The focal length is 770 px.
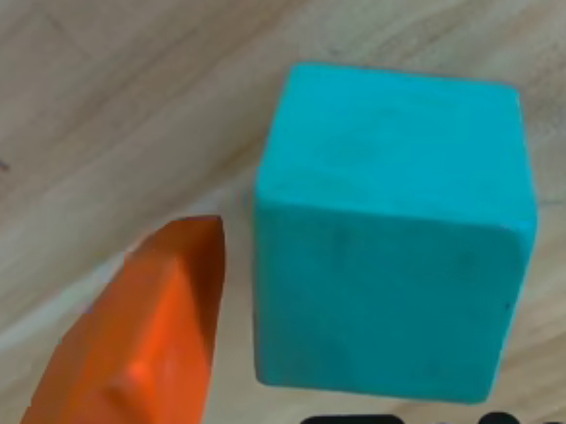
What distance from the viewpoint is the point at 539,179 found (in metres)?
0.145

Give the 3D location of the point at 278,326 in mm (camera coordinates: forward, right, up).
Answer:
(121, 0, -18)

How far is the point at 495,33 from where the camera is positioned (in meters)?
0.128

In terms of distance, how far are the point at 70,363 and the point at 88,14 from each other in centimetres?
6.3

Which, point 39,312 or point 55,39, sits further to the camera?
point 39,312

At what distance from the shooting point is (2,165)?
6.41 inches

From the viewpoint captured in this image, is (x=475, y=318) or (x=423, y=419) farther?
(x=423, y=419)

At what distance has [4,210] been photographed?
171 millimetres

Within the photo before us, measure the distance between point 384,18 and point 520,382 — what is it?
0.335ft

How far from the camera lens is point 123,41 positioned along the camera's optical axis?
0.461 ft

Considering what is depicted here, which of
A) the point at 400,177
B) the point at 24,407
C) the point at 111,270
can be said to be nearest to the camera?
the point at 400,177

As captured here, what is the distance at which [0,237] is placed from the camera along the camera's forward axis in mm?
176

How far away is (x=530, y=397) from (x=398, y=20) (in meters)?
0.108

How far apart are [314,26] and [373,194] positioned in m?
0.040

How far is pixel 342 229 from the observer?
0.354 feet

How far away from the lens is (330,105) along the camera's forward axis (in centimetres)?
12.5

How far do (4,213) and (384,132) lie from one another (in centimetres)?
9.1

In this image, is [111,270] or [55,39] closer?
[55,39]

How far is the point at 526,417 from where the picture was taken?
192 millimetres

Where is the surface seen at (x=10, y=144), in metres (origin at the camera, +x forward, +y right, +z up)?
(0.159, -0.053, 0.013)

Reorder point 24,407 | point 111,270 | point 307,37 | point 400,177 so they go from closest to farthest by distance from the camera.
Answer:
1. point 400,177
2. point 307,37
3. point 111,270
4. point 24,407

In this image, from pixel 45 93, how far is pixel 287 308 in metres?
0.066

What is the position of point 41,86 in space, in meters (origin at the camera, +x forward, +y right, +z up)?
(0.149, -0.044, 0.024)
